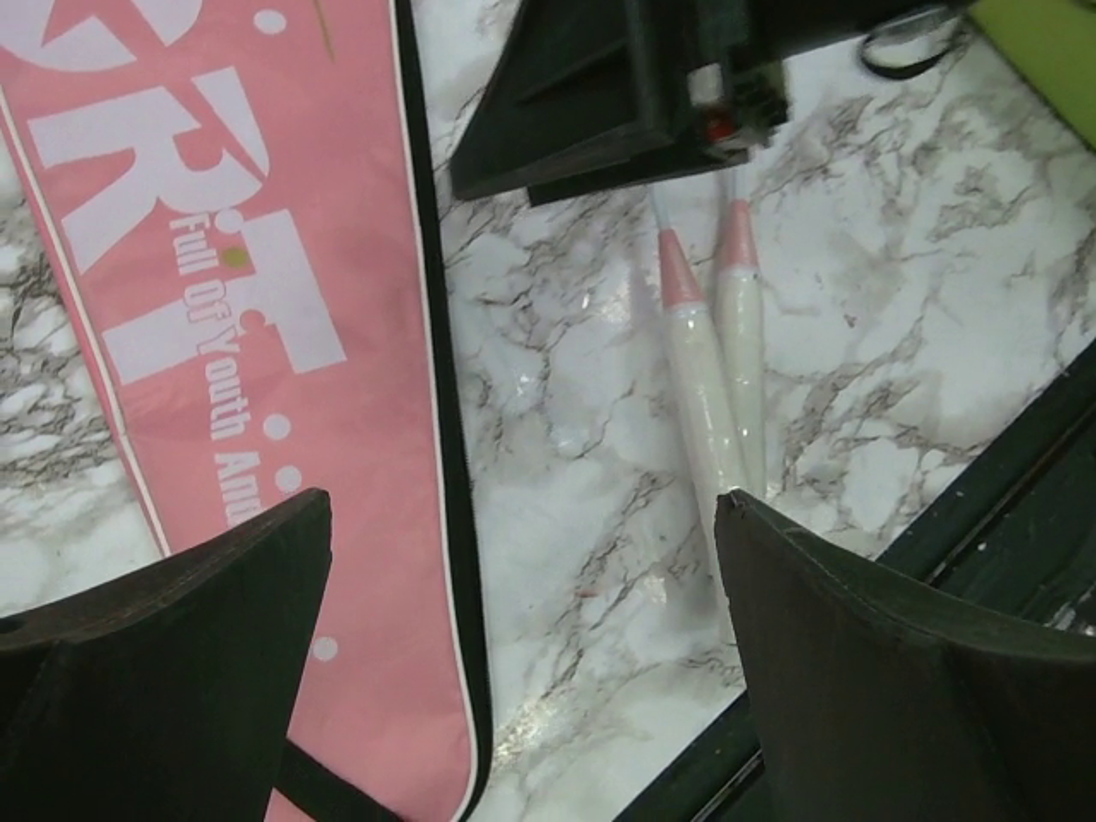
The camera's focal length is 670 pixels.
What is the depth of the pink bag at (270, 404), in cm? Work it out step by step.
True span ≈ 16.3 cm
Edge pixels: (112, 423), (454, 382)
Span in pixels = sqrt((454 - 112)^2 + (423 - 382)^2) = 344 px
Distance from the camera = focal length * true span / span in pixels = 670 * 16.3 / 344 = 31.7 cm
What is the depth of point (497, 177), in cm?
21.1
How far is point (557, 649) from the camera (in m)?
0.334
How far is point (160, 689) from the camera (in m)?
0.083
